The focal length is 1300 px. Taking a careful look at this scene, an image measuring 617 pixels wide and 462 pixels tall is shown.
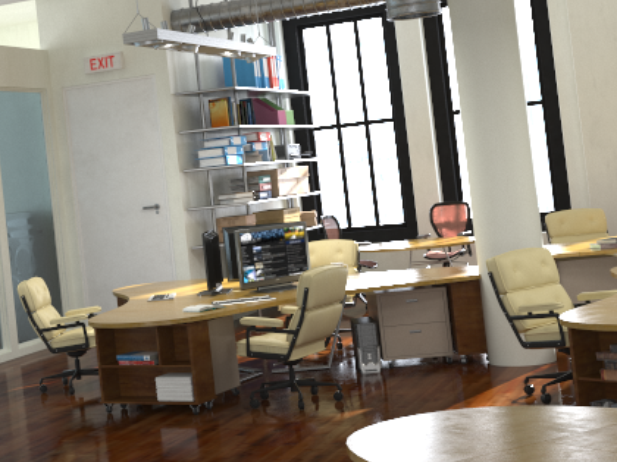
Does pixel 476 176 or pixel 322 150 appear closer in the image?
pixel 476 176

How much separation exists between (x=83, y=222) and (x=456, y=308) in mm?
5651

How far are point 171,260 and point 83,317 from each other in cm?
402

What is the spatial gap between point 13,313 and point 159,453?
6047mm

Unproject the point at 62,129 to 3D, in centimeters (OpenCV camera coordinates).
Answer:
(-291, -121, 1541)

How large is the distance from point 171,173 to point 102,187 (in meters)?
0.91

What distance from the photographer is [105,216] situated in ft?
50.4

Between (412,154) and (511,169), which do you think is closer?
(511,169)

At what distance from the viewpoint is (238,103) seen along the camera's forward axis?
1583 centimetres

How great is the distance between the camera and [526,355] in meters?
11.1

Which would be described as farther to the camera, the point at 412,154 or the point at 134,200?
the point at 412,154

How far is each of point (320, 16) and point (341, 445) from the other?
10.8m

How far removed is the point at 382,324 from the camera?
11.4m

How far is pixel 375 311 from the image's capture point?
38.0 feet

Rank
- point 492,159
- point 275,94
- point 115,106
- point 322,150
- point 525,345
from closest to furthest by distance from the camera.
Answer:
point 525,345 < point 492,159 < point 115,106 < point 275,94 < point 322,150

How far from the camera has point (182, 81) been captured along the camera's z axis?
1537 centimetres

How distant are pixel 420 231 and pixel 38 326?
7.84 metres

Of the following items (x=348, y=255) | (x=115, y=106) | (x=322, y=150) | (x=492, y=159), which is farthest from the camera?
(x=322, y=150)

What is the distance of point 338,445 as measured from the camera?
27.9 feet

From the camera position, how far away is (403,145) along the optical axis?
18234mm

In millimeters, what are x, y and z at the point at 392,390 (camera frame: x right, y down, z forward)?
(603, 1208, 10365)

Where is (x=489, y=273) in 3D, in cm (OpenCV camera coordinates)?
(123, 29, 967)

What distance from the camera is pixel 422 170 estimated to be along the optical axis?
1800cm
